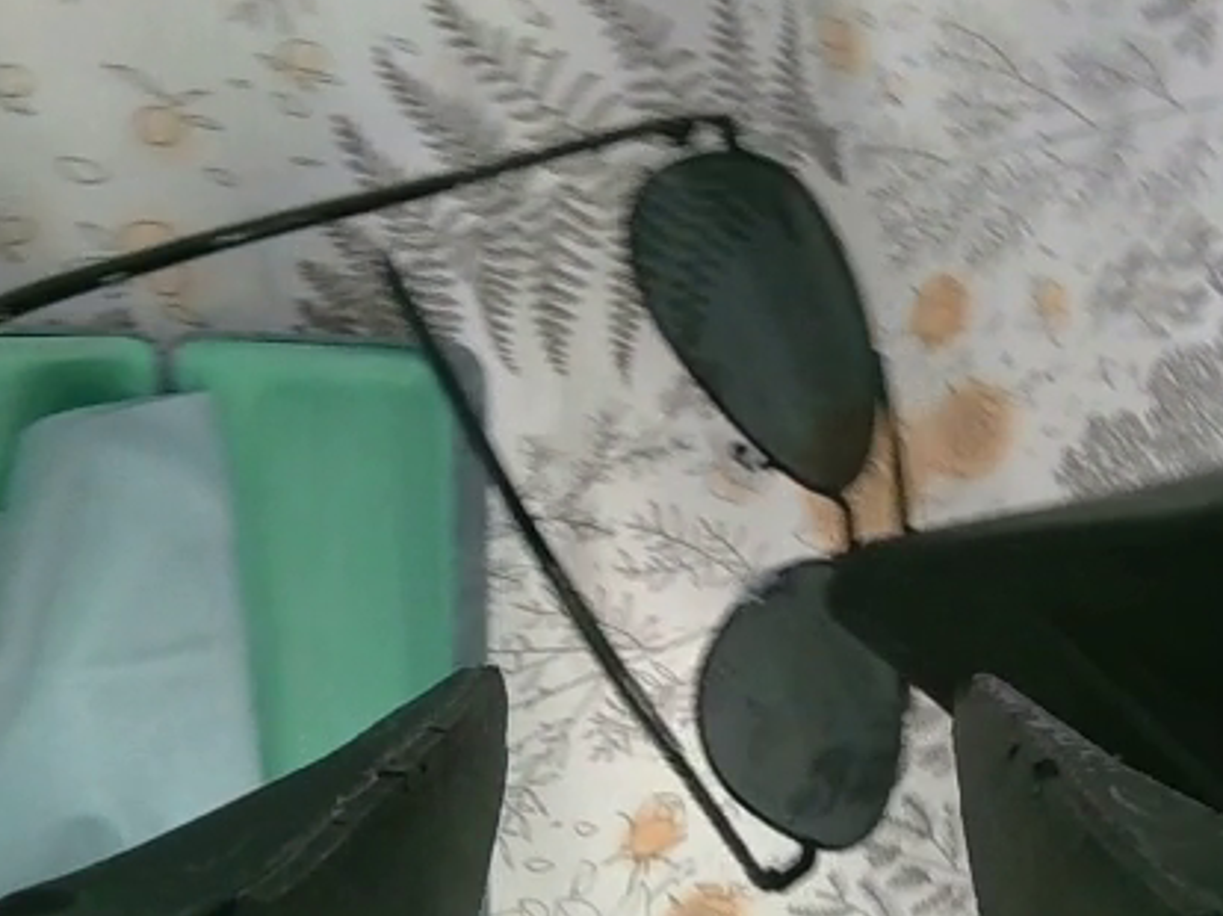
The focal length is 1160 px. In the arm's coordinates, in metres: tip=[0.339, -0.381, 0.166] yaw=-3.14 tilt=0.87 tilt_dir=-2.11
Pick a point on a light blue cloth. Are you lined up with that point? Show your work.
Light blue cloth: at (75, 619)
Spot straight below the gripper: (477, 573)
Offset right in the image ≈ -0.071 m
Offset up in the image ≈ -0.008 m
Image right, in the arm's axes = (cos(yaw), sin(yaw)) = (cos(-3.14), sin(-3.14)) = (-1.000, -0.002)
Image up, in the arm's axes = (-sin(yaw), cos(yaw)) = (0.002, -1.000)
Move = offset right * image right + offset up * image up = -0.071 * (-1.000, -0.002) + (-0.008) * (0.002, -1.000) = (0.071, 0.008) m
Goal = tip + move = (0.339, -0.381) + (0.071, 0.008) = (0.410, -0.373) m
Length of the move = sqrt(0.071^2 + 0.008^2) = 0.071 m
Lined up (within 0.02 m)? 0.071 >= 0.02, so no
